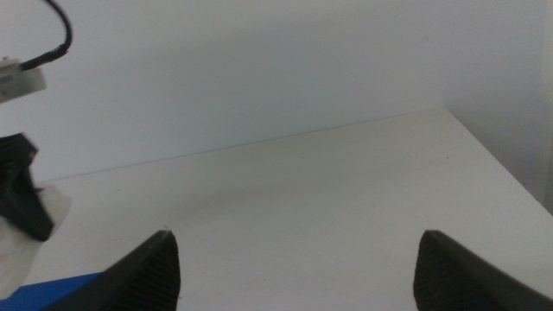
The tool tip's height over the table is 0.175 meters.
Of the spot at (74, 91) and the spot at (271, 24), the spot at (271, 24) is higher.
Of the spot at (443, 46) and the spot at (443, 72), the spot at (443, 72) is lower.
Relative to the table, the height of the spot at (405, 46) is 0.108 meters.
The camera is 0.256 meters above the table.
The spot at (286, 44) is 0.147 meters above the table.
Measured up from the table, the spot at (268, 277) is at 0.000 meters.
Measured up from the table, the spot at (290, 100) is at 0.061 meters.
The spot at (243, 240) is 0.000 meters above the table.
